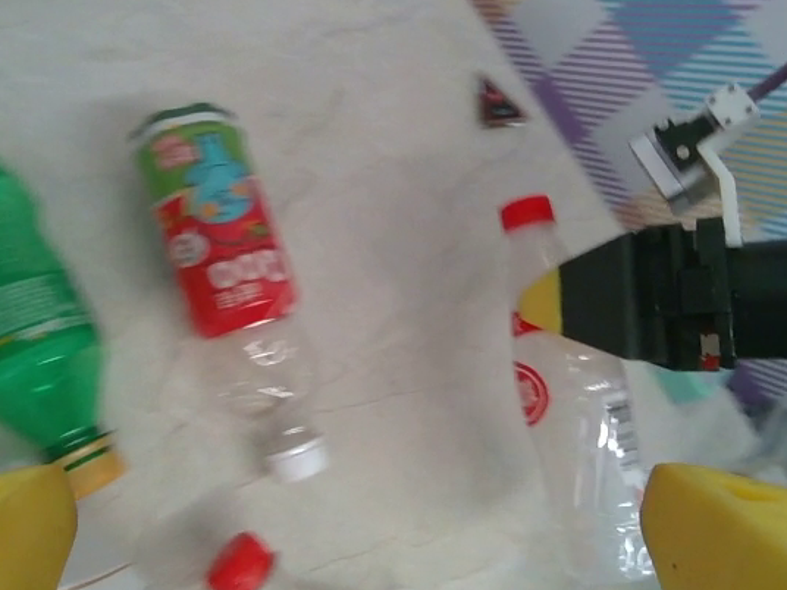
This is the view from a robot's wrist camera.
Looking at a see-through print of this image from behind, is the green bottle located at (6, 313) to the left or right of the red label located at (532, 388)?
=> Right.
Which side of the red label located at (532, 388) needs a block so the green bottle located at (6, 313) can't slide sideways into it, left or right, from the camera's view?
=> Left.
